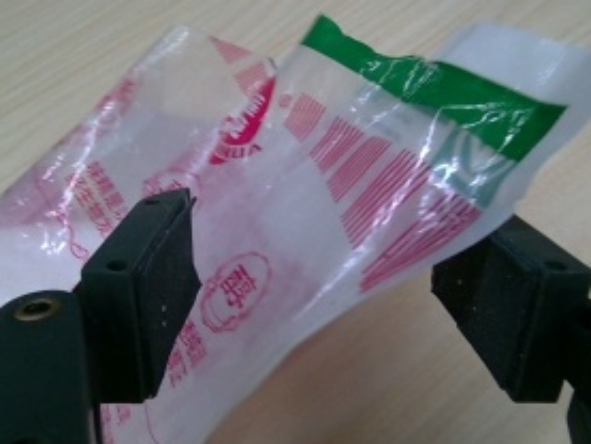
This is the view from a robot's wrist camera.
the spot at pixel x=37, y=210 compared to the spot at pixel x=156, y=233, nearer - the spot at pixel x=156, y=233
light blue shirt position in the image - light blue shirt not visible
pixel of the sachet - x=282, y=212
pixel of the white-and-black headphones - no white-and-black headphones in view
